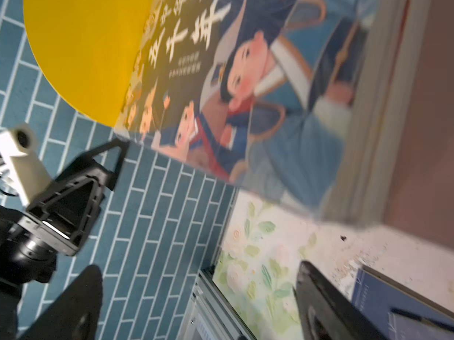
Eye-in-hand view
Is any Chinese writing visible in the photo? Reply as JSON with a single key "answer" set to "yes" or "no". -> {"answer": "yes"}
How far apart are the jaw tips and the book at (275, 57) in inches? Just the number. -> 3.2
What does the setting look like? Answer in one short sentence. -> It is an indoor space with blue rectangular tiles with pale lines between them and a pale surface with a leafy print.
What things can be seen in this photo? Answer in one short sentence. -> There is a thick illustrated book or box, a round-edged yellow object, a black and white mechanical device, a flat navy item and dark gripper fingers.
